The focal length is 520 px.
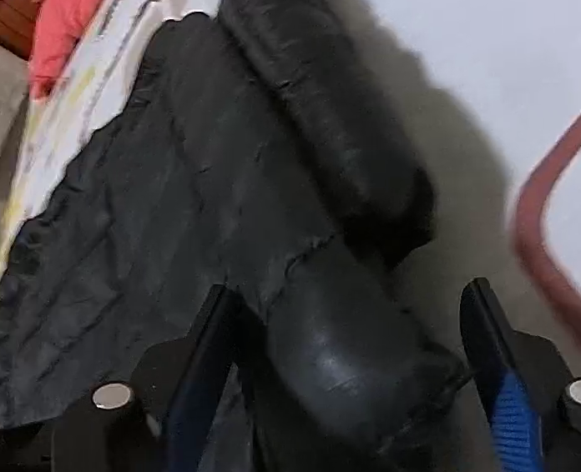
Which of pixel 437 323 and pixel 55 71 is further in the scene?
pixel 55 71

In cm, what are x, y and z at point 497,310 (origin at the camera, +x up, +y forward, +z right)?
(-1.6, 9.7, 4.1)

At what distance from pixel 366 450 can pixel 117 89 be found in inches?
21.65

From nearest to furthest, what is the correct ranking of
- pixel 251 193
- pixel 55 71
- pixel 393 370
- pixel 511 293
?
pixel 393 370 < pixel 511 293 < pixel 251 193 < pixel 55 71

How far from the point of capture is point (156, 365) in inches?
3.61

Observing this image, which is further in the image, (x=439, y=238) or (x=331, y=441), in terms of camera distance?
(x=439, y=238)

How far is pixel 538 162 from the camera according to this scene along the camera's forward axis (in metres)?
0.124

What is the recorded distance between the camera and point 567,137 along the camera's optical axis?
11.8 centimetres

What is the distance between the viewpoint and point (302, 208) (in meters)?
0.129

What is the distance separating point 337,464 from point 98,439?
4.9 cm

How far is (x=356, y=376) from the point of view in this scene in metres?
0.097

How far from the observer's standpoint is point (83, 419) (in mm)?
73

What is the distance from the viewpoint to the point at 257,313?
124mm

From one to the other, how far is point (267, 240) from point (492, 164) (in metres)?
0.066

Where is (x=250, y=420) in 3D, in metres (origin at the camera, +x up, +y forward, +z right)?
(-0.042, 0.111, -0.010)

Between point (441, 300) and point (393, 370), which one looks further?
point (441, 300)

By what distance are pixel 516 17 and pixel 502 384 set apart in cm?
11.9

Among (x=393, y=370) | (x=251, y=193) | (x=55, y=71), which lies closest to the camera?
(x=393, y=370)

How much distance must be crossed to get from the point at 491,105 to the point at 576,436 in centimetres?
10.5

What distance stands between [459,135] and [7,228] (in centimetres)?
119.0

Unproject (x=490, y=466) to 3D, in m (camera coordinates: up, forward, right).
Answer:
(-0.057, 0.109, 0.046)

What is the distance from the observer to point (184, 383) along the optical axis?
0.087 metres

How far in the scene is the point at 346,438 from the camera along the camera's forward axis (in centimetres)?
9.8
